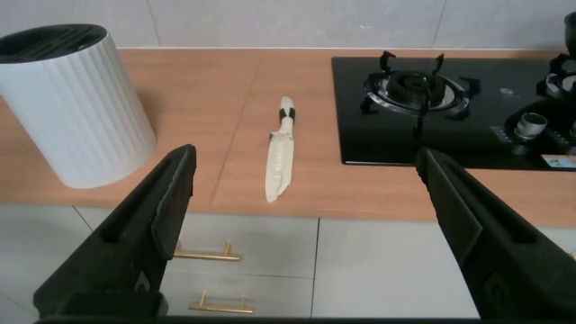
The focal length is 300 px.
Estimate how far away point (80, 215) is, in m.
0.460
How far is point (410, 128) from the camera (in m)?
0.548
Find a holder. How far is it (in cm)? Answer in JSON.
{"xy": [77, 103], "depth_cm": 36.7}
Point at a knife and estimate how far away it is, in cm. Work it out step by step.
Pixel: (280, 161)
Edge pixels: (268, 148), (293, 151)
Size in the image = sqrt((293 - 268)^2 + (151 - 148)^2) = 25 px
Physical size ≈ 4.3 cm
Depth = focal length * physical size / size in the image = 300 * 4.3 / 25 = 51.6 cm
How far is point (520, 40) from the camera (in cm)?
80.2
